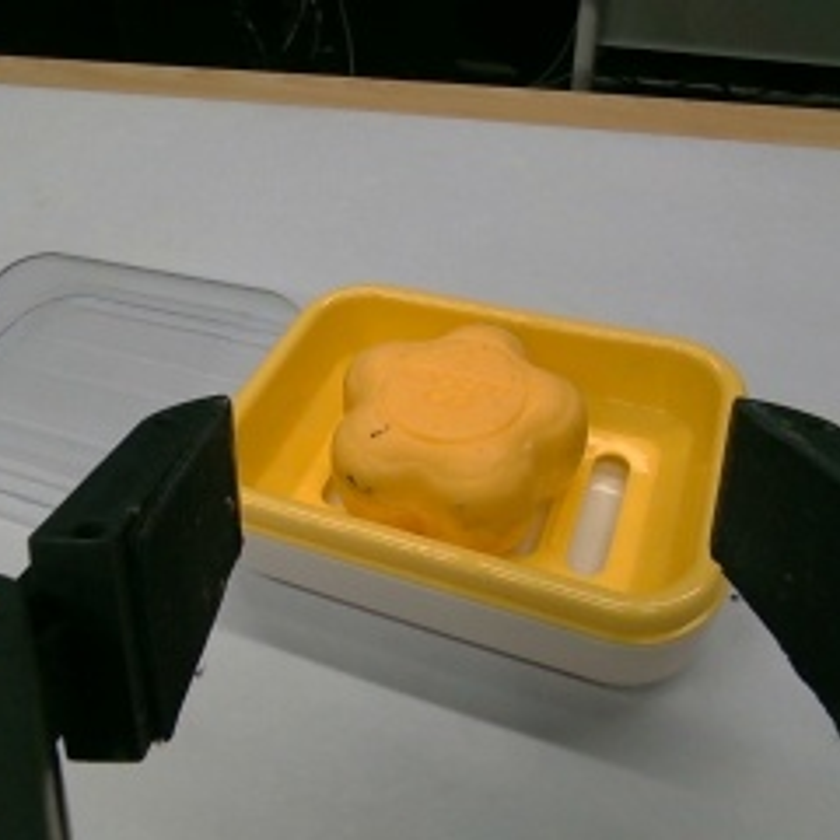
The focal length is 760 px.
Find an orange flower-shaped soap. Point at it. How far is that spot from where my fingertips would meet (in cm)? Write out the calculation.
Where the fingertips would meet: pixel (472, 463), depth ~ 11.2 cm
Orange flower-shaped soap: pixel (460, 428), depth ~ 17.8 cm
Ahead = object depth - fingertip depth = 17.8 - 11.2 = 6.6 cm
Right of the fingertips ~ 0.2 cm
Down from the fingertips ~ -0.4 cm
Distance = sqrt(ahead**2 + right**2 + down**2) = sqrt(6.6**2 + 0.2**2 + (-0.4)**2) = 6.6 cm
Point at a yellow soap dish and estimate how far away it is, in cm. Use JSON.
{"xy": [677, 376], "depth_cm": 20.8}
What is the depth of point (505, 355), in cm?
19.5
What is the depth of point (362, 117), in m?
0.40
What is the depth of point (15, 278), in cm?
31.6
